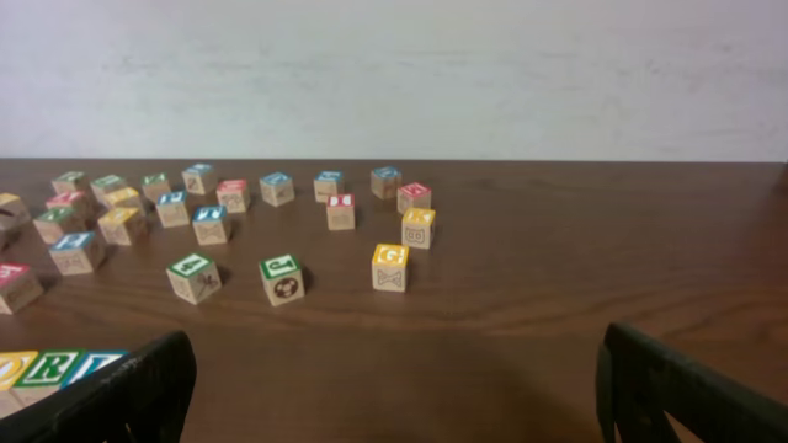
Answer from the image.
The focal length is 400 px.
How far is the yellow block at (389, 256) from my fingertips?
About 10.2 inches from the yellow block at (389, 256).
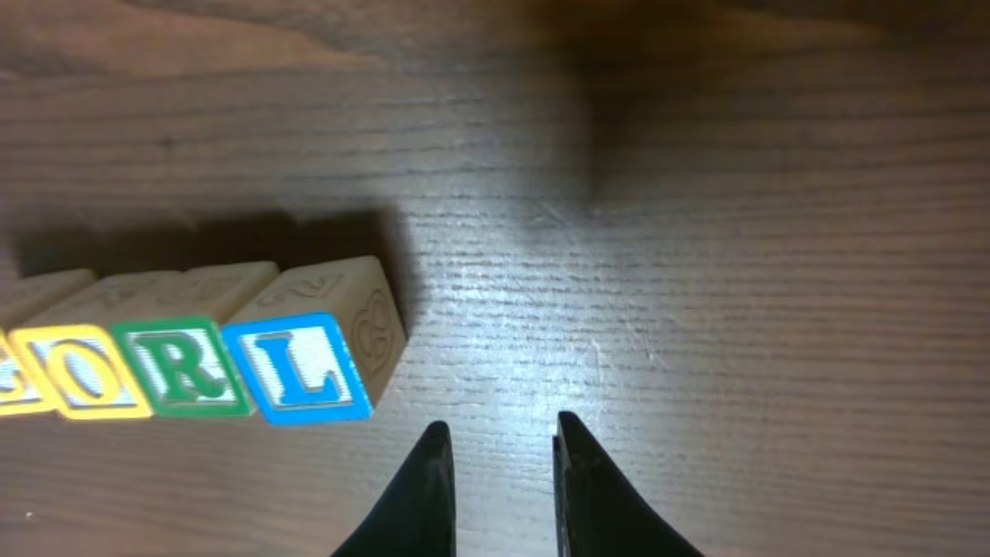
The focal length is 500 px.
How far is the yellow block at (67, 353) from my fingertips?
About 4.5 inches from the yellow block at (67, 353).
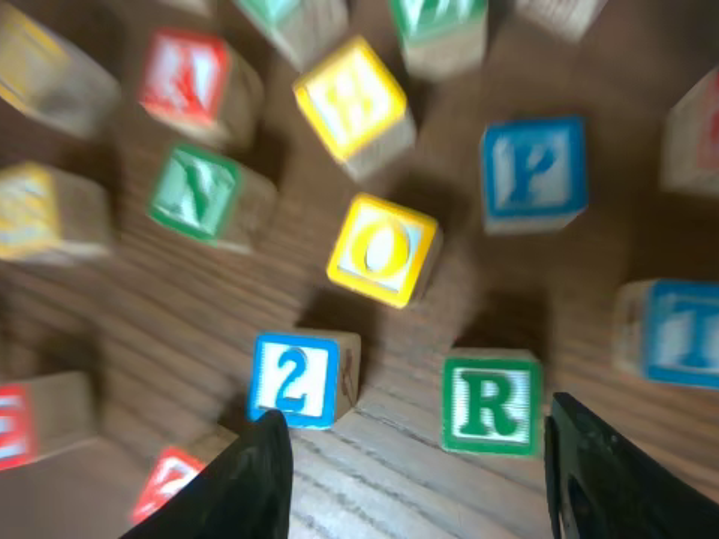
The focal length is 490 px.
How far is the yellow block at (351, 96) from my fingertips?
About 4.7 inches from the yellow block at (351, 96).
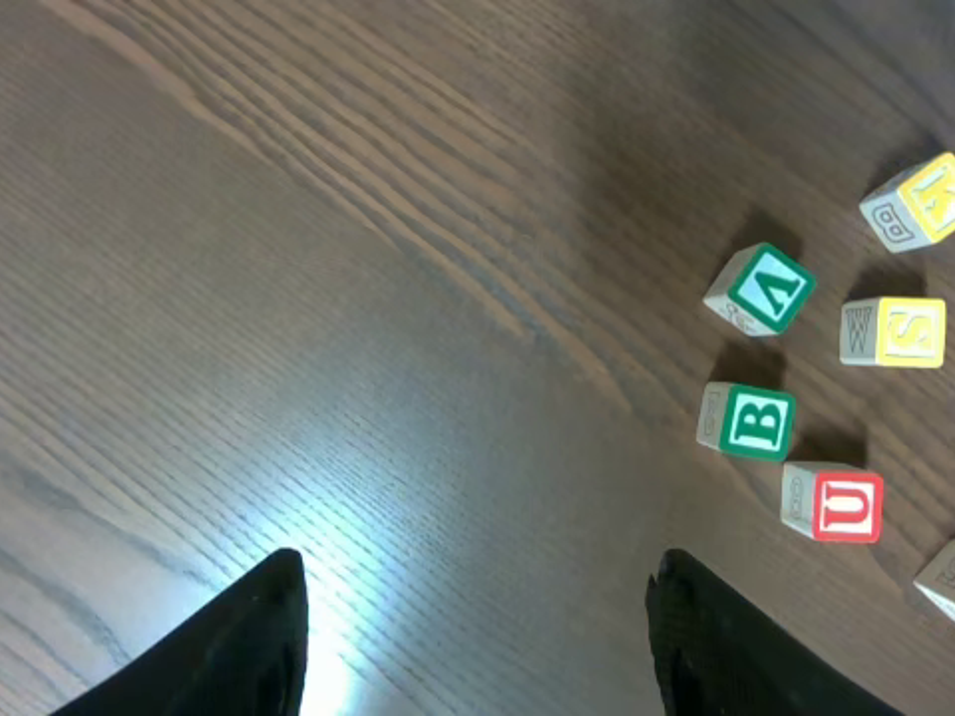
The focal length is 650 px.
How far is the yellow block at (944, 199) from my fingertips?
About 11.7 inches from the yellow block at (944, 199).
